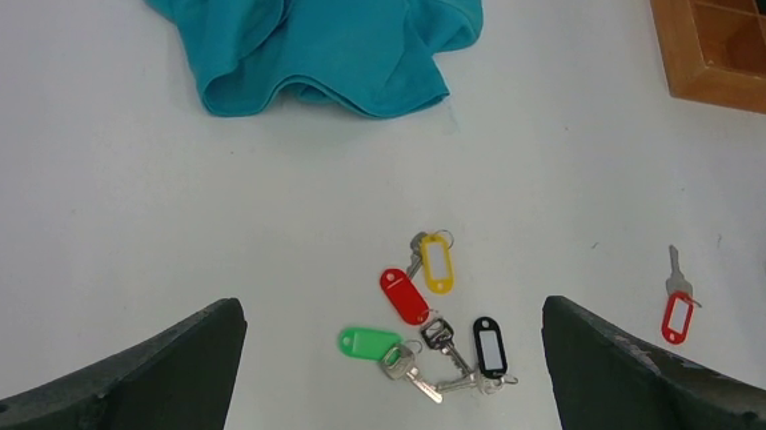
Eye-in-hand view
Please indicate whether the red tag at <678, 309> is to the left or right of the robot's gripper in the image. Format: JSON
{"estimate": "right"}
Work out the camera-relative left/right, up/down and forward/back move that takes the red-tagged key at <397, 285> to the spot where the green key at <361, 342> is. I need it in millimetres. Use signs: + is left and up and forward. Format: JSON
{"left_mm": 26, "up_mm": -39, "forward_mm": -22}
